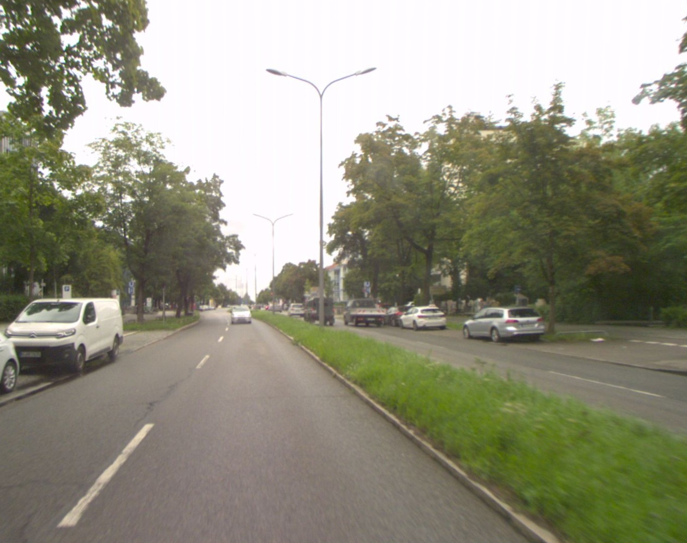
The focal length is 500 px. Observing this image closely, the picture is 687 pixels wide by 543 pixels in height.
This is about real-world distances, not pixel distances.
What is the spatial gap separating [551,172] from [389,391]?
16.4 metres

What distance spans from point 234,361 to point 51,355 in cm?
506

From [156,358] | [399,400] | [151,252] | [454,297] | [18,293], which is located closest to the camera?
[399,400]

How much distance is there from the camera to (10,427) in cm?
624

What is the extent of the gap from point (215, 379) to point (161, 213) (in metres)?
22.6

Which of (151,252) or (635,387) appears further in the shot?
(151,252)

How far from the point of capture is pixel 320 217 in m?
19.2

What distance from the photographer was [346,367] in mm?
9999

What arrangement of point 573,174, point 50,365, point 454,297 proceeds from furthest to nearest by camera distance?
point 454,297
point 573,174
point 50,365

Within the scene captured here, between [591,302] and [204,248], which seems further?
[204,248]

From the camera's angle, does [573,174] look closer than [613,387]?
No

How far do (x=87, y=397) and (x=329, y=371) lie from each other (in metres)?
5.23

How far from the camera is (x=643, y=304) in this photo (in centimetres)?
3328

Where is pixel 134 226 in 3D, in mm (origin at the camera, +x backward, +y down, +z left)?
(-29143, -2813, 13110)

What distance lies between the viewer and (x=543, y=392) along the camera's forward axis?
988cm

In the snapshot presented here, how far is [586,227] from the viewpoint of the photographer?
75.4 ft

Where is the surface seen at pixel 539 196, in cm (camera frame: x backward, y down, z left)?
(-2141, -279, -720)

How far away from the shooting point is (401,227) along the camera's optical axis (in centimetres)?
3808

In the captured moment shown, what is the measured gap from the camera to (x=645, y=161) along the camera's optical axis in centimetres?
1441

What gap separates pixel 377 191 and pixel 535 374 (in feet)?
94.8

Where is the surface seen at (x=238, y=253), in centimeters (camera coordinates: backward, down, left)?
(-5148, -188, 1156)

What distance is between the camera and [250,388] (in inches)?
371

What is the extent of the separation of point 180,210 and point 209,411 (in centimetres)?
2511
